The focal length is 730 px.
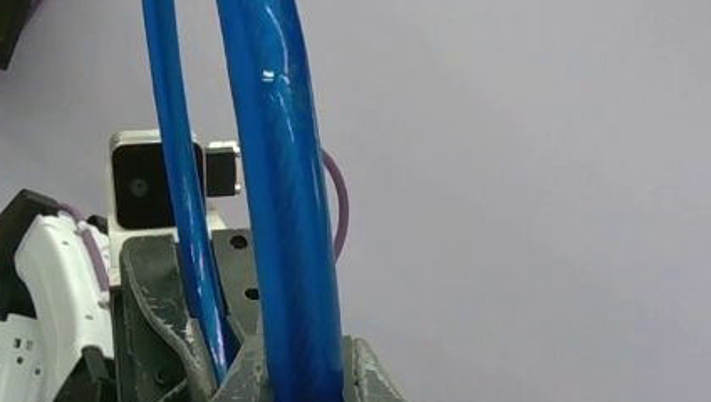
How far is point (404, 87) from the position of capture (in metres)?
0.814

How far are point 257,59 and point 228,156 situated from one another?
0.245 m

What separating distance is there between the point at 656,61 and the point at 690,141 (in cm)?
10.2

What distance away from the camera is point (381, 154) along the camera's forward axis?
2.697 ft

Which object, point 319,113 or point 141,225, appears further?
point 319,113

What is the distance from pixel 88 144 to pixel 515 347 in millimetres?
547

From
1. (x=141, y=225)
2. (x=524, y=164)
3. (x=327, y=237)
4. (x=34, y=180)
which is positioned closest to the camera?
(x=327, y=237)

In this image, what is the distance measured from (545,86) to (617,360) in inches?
13.65

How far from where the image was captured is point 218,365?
0.792 feet

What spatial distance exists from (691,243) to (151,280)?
2.498 feet

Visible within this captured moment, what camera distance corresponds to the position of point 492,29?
815 mm

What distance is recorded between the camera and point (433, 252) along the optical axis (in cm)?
84.5

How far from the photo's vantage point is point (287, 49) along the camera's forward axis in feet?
0.370

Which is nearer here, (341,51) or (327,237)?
(327,237)

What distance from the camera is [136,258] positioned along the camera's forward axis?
0.294 meters

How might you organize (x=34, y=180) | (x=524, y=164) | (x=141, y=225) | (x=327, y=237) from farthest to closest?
1. (x=524, y=164)
2. (x=34, y=180)
3. (x=141, y=225)
4. (x=327, y=237)

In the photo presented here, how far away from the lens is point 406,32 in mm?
805

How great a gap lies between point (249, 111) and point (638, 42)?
0.809 metres

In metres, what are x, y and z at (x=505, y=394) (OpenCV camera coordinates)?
(0.184, 0.238, 0.880)

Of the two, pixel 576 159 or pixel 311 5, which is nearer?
pixel 311 5

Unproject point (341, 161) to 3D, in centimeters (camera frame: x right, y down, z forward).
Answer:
(-1.7, -4.2, 81.9)

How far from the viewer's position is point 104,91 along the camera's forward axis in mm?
779

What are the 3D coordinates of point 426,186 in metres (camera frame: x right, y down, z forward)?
(0.080, -0.014, 0.833)
